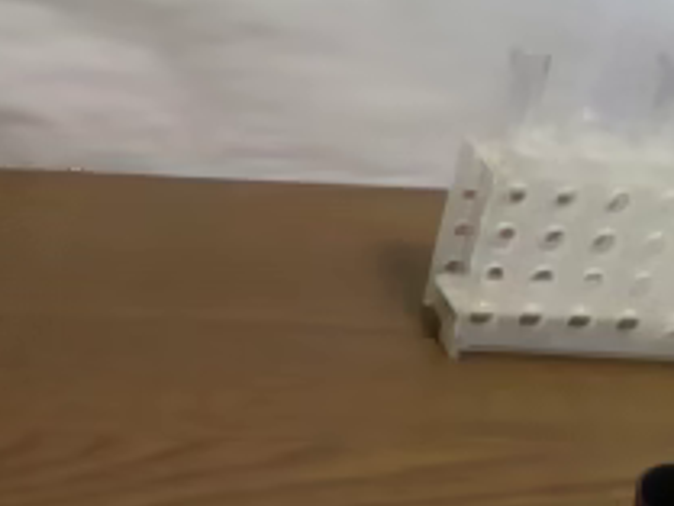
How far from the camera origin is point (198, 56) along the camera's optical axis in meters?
0.605

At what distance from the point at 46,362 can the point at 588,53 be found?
0.375 m

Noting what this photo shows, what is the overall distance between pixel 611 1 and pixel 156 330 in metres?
0.332

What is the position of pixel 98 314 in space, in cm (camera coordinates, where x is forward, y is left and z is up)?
(47.9, 11.1, -2.8)

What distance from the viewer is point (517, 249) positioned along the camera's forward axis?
0.475m

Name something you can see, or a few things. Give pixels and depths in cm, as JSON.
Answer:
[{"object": "rack", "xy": [665, 249], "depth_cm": 48.8}]

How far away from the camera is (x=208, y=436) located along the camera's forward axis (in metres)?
0.411

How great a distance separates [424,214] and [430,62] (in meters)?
0.087

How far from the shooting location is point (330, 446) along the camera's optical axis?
0.421 meters

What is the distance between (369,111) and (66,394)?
293 millimetres

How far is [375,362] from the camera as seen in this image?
48.2cm

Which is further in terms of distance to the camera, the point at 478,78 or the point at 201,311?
the point at 478,78

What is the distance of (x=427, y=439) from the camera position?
0.436m

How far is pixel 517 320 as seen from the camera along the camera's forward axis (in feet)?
1.616

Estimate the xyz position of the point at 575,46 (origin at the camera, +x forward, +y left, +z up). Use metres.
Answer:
(0.649, -0.129, 0.116)

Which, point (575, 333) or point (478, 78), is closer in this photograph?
point (575, 333)

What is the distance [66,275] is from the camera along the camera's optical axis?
505mm

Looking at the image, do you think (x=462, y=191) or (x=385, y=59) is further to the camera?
(x=385, y=59)
